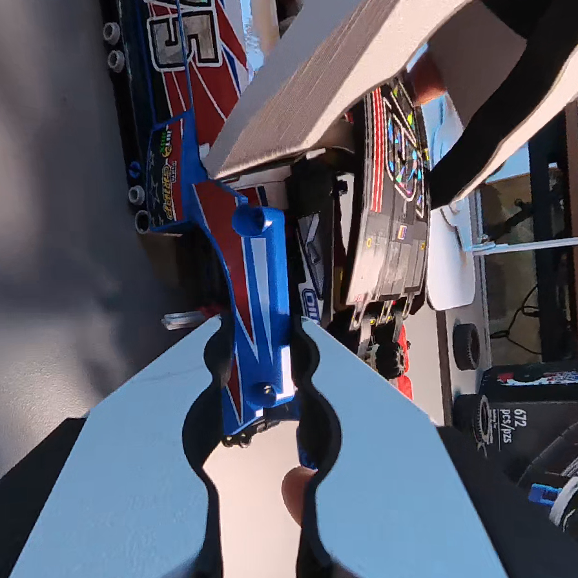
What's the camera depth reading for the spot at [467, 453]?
Around 86mm.

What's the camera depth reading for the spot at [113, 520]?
Around 70mm.

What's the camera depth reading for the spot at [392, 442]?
Around 88mm.

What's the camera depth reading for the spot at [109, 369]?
Around 151mm.

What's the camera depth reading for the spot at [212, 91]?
Around 153mm.

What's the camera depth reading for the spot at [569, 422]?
Around 470mm.

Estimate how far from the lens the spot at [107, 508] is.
Around 72mm.

